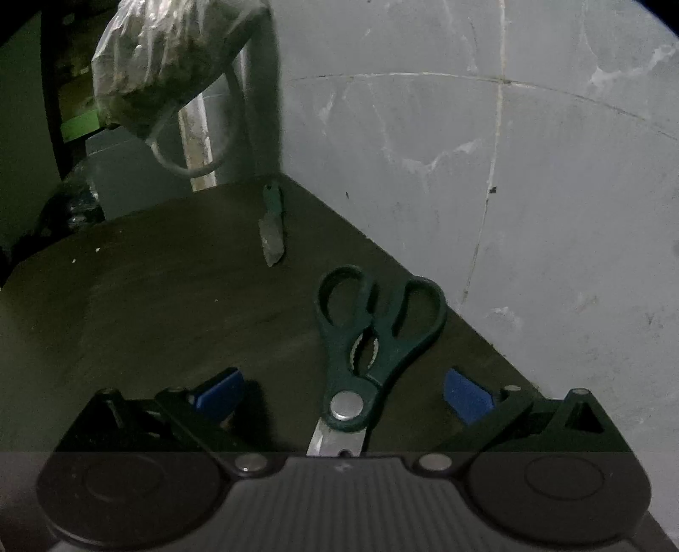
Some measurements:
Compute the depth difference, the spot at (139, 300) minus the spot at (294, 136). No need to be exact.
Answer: -0.15 metres
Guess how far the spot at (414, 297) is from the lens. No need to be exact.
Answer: 0.22 metres
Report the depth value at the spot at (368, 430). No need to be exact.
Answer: 0.14 metres
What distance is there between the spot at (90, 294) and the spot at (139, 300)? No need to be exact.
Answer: 0.08 metres
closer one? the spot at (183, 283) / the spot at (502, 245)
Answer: the spot at (502, 245)
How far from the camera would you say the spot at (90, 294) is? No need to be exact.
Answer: 0.23 metres
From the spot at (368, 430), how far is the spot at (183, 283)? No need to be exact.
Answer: 0.19 metres
